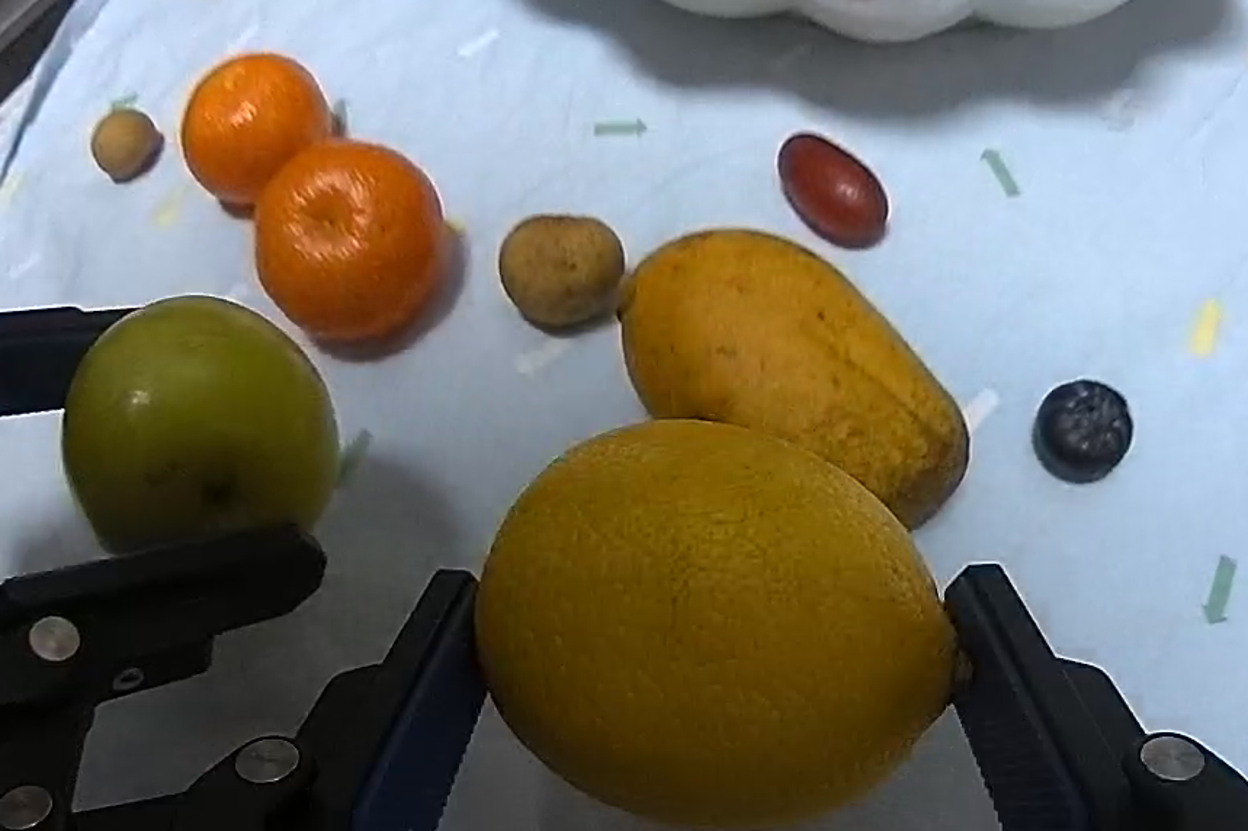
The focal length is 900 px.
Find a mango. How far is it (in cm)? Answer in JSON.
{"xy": [740, 324], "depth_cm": 16.3}
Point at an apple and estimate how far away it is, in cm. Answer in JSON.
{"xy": [198, 417], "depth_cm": 11.7}
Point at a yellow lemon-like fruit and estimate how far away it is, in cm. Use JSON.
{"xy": [715, 632], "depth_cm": 9.0}
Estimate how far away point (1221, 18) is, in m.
0.24
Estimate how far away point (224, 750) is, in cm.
15.6
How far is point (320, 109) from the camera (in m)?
0.23
